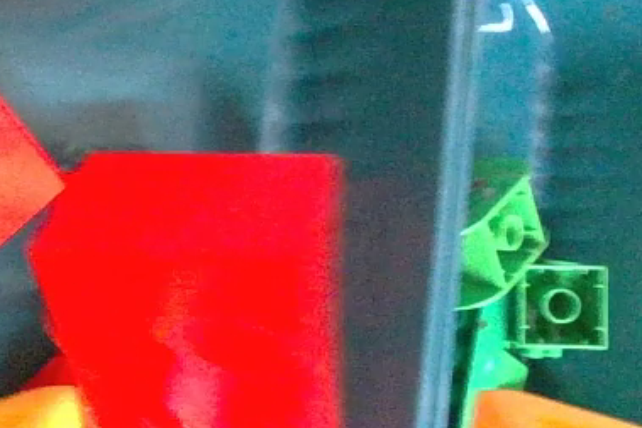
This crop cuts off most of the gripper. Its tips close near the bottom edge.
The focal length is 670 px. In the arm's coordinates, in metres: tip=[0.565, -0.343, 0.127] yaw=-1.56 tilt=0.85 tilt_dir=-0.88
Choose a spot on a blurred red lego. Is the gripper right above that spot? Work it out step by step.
Blurred red lego: at (205, 345)
Spot straight below the gripper: (7, 318)
Gap right in the image ≈ -0.014 m, ignoring height (the point only appears right of the landing spot because of the viewpoint)
Gap up in the image ≈ 0.013 m, ignoring height (the point only appears below the landing spot because of the viewpoint)
Image right, in the arm's axes = (cos(yaw), sin(yaw)) = (cos(-1.56), sin(-1.56)) = (0.011, -1.000)
Image up, in the arm's axes = (-sin(yaw), cos(yaw)) = (1.000, 0.011)
Move = gap right * image right + gap up * image up = -0.014 * (0.011, -1.000) + 0.013 * (1.000, 0.011) = (0.013, 0.014) m
Target = tip + move = (0.565, -0.343) + (0.013, 0.014) = (0.578, -0.329) m
Length of the move = sqrt(0.013^2 + 0.014^2) = 0.019 m
Lined up (within 0.02 m)? 0.019 < 0.02, so yes
